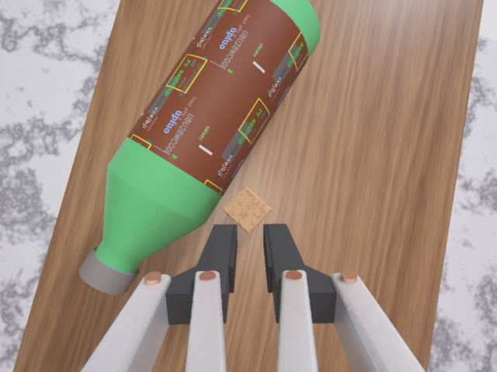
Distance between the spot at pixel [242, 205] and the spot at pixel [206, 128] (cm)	4.5
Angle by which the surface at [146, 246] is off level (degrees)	52
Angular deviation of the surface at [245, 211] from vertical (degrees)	90
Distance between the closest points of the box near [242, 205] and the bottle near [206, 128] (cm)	0.6
